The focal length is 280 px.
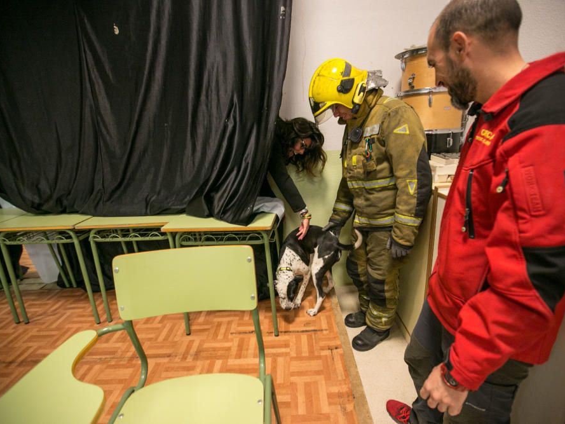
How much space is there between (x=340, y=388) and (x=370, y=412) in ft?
0.56

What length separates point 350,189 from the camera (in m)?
1.66

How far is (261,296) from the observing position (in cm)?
216

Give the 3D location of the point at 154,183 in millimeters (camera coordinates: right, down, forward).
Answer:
(-885, -197, 1981)

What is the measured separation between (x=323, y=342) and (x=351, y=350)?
0.59ft

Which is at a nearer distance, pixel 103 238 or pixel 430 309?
pixel 430 309

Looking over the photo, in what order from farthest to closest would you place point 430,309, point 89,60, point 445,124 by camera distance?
point 89,60 → point 445,124 → point 430,309

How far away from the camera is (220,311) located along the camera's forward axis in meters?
2.07

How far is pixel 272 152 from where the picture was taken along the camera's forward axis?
6.39 feet

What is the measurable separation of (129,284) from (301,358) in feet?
3.53

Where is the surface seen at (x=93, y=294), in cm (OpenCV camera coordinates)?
(-154, 67, 237)

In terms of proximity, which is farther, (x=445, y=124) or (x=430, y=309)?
(x=445, y=124)

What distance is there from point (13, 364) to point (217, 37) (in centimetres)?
229

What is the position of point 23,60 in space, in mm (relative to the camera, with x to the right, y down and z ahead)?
(-1690, -994, 1909)

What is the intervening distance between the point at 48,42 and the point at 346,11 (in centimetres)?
194

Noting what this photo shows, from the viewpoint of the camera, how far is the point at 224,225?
1718 mm

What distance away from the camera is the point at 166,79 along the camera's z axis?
1775 mm

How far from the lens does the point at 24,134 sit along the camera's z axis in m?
2.04

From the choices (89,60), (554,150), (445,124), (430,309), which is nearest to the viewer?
(554,150)

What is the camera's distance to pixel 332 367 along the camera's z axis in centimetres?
154

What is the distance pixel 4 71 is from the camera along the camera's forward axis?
76.2 inches

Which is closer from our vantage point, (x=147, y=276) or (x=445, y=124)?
(x=147, y=276)

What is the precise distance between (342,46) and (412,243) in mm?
1408
